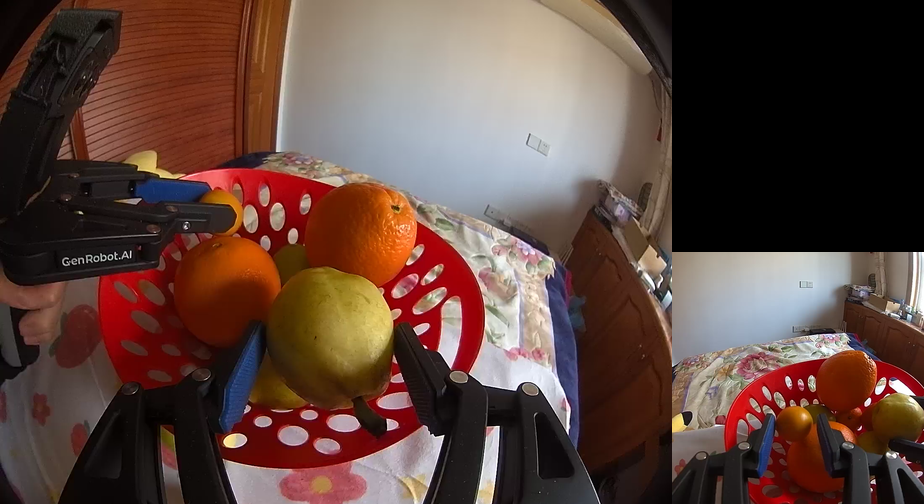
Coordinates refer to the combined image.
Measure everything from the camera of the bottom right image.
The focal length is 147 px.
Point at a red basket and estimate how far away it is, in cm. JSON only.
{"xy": [755, 394], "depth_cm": 16.9}
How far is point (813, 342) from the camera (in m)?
1.083
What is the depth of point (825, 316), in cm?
185.9
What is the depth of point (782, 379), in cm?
20.7
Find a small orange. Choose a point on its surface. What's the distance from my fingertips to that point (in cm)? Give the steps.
Where the fingertips would meet: pixel (796, 418), depth ≈ 13.1 cm
Small orange: pixel (794, 423), depth ≈ 11.2 cm
Ahead = object depth − fingertip depth = 11.2 − 13.1 = -1.9 cm
Right of the fingertips ≈ -0.1 cm
Down from the fingertips ≈ -0.1 cm
Total distance = √(ahead² + right² + down²) = √((-1.9)² + (-0.1)² + (-0.1)²) = 1.9 cm
